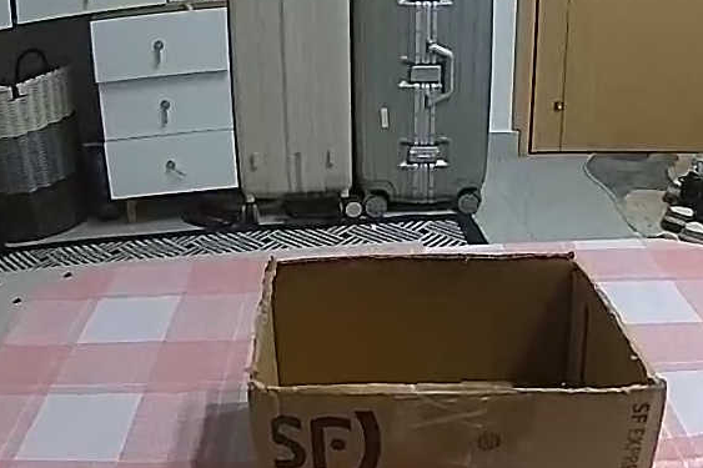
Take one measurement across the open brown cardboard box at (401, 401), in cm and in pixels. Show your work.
Actual span ~ 24.3 cm
Endpoints: (249, 408), (664, 390)
Span in the image = sqrt((664 - 249)**2 + (408 - 390)**2) = 415 px
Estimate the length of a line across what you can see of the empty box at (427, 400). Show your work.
Actual span ~ 24.3 cm
Endpoints: (249, 409), (664, 389)
Span in the image = sqrt((664 - 249)**2 + (409 - 389)**2) = 415 px
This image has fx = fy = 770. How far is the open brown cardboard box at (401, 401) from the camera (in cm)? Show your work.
Distance = focal length * actual span / span in the image = 770 * 24.3 / 415 = 45.1 cm
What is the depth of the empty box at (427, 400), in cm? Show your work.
Distance = focal length * actual span / span in the image = 770 * 24.3 / 415 = 45.1 cm
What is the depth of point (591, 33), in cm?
332.8
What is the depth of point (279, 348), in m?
0.62
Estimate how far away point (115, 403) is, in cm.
63.4
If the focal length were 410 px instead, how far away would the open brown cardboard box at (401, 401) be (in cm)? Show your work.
Distance = focal length * actual span / span in the image = 410 * 24.3 / 415 = 24.0 cm
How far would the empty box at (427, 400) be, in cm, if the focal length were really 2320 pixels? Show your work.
Distance = focal length * actual span / span in the image = 2320 * 24.3 / 415 = 135.8 cm
